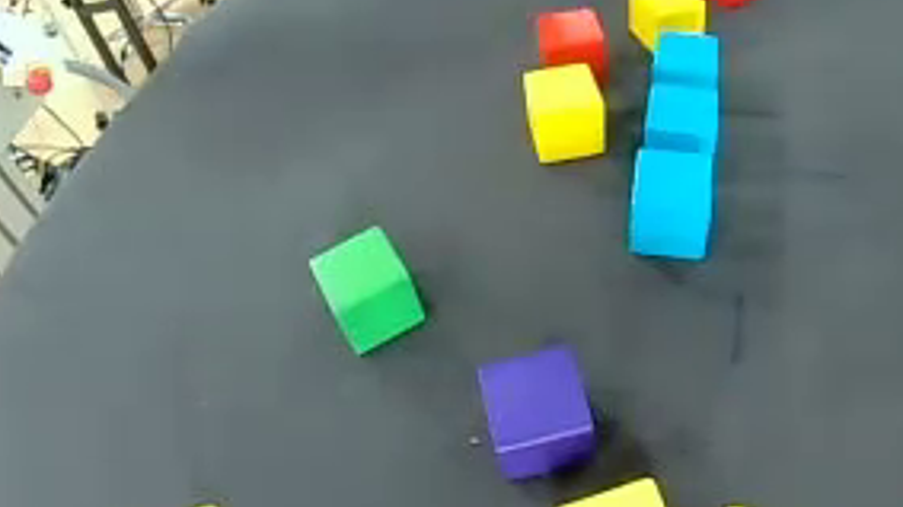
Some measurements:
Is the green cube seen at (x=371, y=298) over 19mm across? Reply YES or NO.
YES

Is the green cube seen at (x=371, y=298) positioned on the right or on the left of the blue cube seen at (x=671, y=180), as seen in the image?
Left

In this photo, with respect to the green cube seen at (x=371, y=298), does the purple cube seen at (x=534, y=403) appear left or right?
Right

